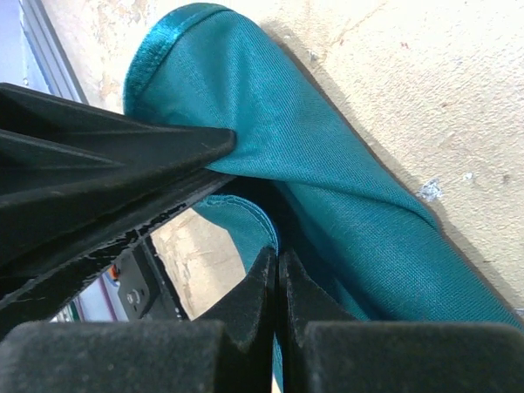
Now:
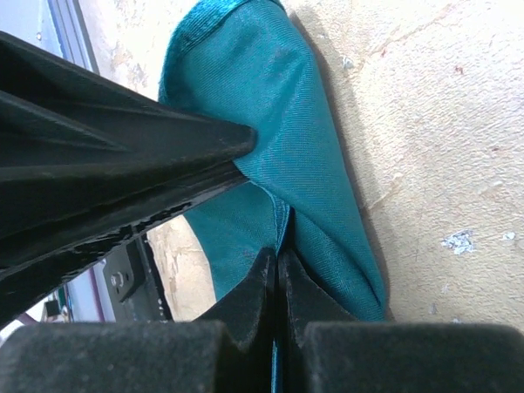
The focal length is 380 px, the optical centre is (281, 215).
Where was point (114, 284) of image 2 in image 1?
[131, 302]
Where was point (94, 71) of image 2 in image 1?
[84, 102]
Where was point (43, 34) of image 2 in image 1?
[29, 79]
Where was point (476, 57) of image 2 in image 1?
[416, 32]
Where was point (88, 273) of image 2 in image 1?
[103, 299]
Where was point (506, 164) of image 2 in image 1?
[455, 116]
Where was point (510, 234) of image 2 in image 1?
[468, 175]
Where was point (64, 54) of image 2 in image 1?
[52, 93]
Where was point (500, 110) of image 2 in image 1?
[442, 72]
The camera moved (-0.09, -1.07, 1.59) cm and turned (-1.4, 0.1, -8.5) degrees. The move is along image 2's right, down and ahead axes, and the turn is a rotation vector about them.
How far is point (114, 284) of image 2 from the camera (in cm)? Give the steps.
In image 1: (131, 302)
Lens distortion: small
With the camera's turn undone = (131, 302) rotated by (1.4, -0.1, 8.5) degrees = (120, 269)
Parallax in y = 269 − 284 = -15 px
Pixels from centre = 269 − 215 = 54 px
Depth = (focal length × move down − pixels from centre × move ahead) ÷ parallax = (380 × (-1.07) − 54 × 1.59) ÷ (-15) = (-406.6 − 85.86) ÷ (-15) = -492.46 ÷ (-15) = 32.8 cm
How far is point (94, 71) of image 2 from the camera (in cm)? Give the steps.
In image 1: (84, 102)
Lens distortion: small
With the camera's turn undone = (84, 102) rotated by (1.4, -0.1, 8.5) degrees = (101, 63)
Parallax in y = 63 − 71 = -8 px, too small to triangulate
Depth ≈ 33.9 cm
